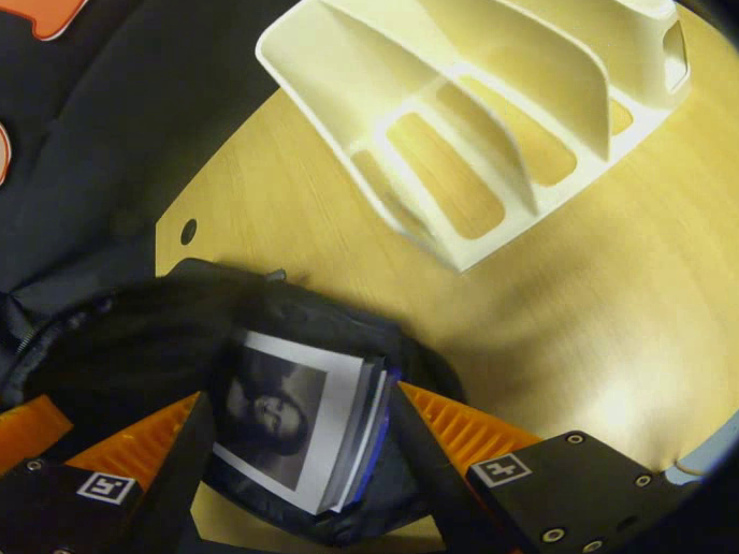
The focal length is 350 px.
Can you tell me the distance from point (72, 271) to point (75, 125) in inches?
19.63

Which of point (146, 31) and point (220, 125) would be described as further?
point (220, 125)

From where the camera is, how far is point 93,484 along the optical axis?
0.055 m

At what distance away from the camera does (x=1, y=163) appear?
0.920ft

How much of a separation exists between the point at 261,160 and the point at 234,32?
235 millimetres

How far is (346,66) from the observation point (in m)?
0.269

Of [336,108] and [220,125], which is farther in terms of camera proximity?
[220,125]

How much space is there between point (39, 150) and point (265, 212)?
40.9cm

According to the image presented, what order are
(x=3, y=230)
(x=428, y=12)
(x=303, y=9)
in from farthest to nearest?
1. (x=3, y=230)
2. (x=428, y=12)
3. (x=303, y=9)

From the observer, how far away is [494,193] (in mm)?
283

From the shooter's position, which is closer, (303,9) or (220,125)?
(303,9)

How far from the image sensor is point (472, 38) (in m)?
0.276

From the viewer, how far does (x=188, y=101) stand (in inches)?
16.54

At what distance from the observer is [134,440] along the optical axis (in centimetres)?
9.0

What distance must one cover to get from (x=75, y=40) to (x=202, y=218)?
0.407 m

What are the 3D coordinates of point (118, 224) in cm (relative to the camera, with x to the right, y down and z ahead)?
(-52.9, -12.2, 58.6)

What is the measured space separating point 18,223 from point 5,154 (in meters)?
0.207

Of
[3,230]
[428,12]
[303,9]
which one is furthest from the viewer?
[3,230]

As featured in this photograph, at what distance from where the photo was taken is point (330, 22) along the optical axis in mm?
221

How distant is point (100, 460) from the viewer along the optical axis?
0.073 metres

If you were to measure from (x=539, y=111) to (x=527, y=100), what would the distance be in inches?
0.76

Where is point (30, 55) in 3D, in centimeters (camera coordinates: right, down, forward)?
(-40.9, -32.9, 17.8)

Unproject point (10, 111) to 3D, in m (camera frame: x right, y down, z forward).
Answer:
(-0.490, -0.269, 0.223)
